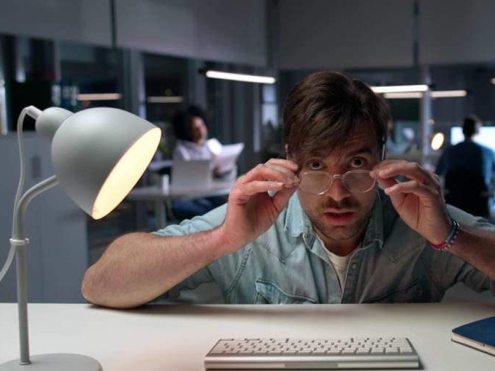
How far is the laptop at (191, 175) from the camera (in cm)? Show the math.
Endpoints: (171, 173), (212, 173)
Real size ≈ 36.3 cm
Size in pixels = 212 - 171 = 41 px
Focal length ≈ 630 px
Depth = focal length × real size / size in pixels = 630 × 36.3 / 41 = 557.8 cm
